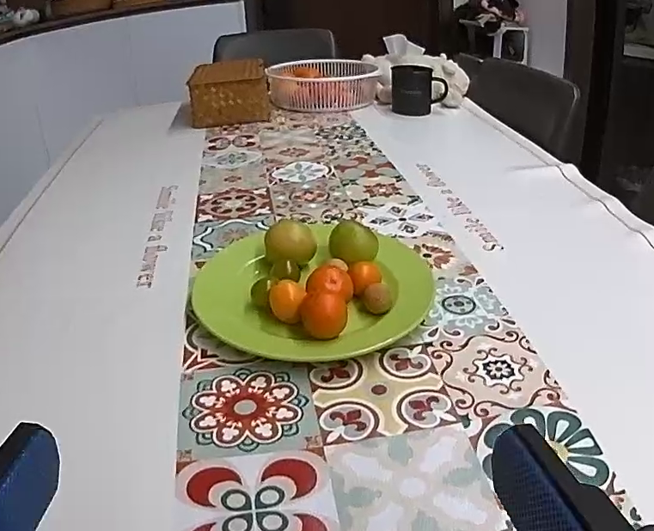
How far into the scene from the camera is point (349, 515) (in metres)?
0.294

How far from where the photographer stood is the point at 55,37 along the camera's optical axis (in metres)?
1.763

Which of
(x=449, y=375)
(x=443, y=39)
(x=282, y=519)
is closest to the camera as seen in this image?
(x=282, y=519)

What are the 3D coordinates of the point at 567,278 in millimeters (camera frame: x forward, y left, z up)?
(515, -253, -13)

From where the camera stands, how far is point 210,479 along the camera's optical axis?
31.6 cm

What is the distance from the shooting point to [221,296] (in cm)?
47.7

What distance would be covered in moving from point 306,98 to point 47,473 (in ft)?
3.448

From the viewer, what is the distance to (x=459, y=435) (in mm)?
346

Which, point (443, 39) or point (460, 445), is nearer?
point (460, 445)

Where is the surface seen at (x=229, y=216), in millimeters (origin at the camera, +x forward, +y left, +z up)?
(653, 121, 62)

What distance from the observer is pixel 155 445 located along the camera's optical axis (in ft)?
1.113

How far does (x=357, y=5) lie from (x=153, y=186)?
2.019m

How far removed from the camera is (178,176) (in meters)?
0.787

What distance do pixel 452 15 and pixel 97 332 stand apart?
7.675ft

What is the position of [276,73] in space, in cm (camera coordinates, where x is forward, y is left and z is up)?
(115.5, 11.0, 44.1)

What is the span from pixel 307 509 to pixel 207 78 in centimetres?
91.7

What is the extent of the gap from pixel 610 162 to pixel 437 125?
1479mm

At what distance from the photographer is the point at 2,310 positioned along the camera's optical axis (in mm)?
482

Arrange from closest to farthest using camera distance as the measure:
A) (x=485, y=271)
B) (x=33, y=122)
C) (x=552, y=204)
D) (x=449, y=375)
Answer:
(x=449, y=375) → (x=485, y=271) → (x=552, y=204) → (x=33, y=122)

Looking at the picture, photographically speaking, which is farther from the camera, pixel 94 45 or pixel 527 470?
pixel 94 45

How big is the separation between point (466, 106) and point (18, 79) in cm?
159.4

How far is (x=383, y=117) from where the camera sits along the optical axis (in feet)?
3.402

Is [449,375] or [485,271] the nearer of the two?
[449,375]
